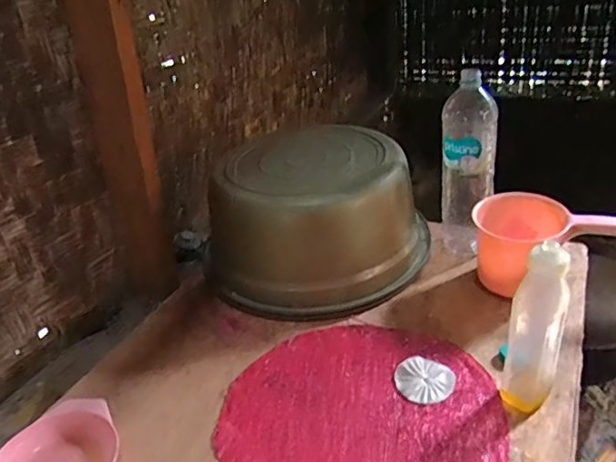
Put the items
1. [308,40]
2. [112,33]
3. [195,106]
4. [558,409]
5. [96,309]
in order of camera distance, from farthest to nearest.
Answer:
[308,40], [195,106], [96,309], [112,33], [558,409]

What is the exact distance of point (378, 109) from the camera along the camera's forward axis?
6.527ft

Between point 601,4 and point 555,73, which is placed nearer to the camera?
point 601,4

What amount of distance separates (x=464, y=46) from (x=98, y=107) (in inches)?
56.56

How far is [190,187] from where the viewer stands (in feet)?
3.959

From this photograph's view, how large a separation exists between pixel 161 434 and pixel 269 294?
0.252 m

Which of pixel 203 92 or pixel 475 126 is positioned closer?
pixel 475 126

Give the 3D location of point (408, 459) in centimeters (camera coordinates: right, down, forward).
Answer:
(11.6, 26.4, 63.5)

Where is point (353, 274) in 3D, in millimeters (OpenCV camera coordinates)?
(72, 70, 873)

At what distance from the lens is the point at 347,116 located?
6.165ft

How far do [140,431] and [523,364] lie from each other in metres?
0.487

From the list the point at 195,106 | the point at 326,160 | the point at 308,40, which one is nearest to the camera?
the point at 326,160

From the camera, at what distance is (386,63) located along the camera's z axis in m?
2.004

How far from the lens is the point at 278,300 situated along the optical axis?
2.805 feet

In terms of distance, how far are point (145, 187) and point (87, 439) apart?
43.0cm

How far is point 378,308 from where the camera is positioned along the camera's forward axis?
2.842 ft

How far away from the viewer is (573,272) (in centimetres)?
89.2

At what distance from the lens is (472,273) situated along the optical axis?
899mm

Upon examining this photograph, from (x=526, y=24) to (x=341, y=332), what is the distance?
1475 millimetres

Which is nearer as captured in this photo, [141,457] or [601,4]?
[141,457]

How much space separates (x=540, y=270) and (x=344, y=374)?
0.997 ft

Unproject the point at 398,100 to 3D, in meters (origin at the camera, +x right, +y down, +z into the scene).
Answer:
(0.344, -0.497, 2.060)

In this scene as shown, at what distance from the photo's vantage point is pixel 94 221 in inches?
39.08
